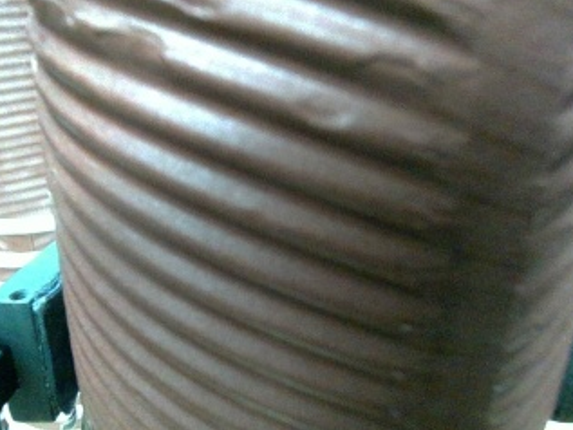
Q1. Tell me whether point x=393, y=342 is closer to the camera than point x=2, y=103. Return JSON.
A1. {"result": true}

Q2. Camera distance of point x=331, y=336 (m)? Return JSON.
A2. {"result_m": 0.047}

Q3. please estimate depth for point x=31, y=338
Measure in m. Return JSON.
A3. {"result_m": 0.062}

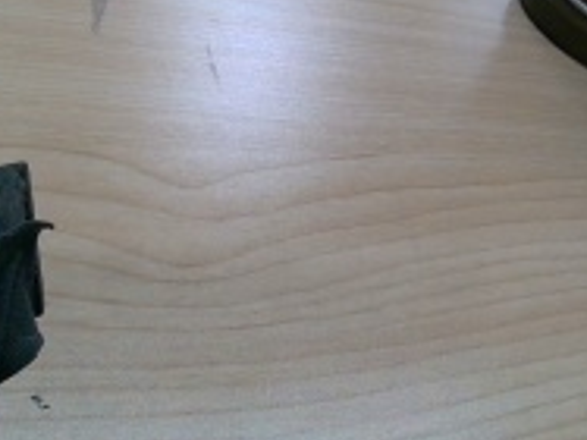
Q4. Tell me whether point x=544, y=33 is closer to the camera than point x=186, y=190. Return JSON.
A4. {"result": false}

Q5. Camera distance of point x=92, y=429 (m)? Return JSON.
A5. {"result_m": 0.125}

Q6. please estimate depth for point x=92, y=303
Measure in m. Return JSON.
A6. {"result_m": 0.142}

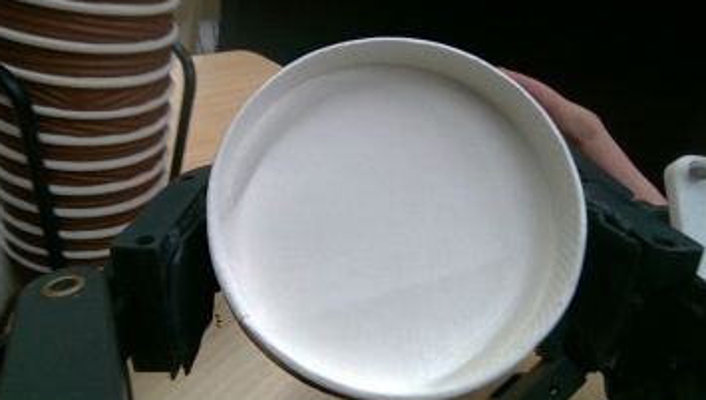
Q7. Tell me whether point x=273, y=178 is closer to the camera than point x=106, y=158. Return JSON.
A7. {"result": true}

Q8. Camera distance of the white disc at x=394, y=219 (m)? Return JSON.
A8. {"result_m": 0.089}

Q9. please estimate depth for point x=317, y=22
Measure in m. Return JSON.
A9. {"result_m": 1.325}

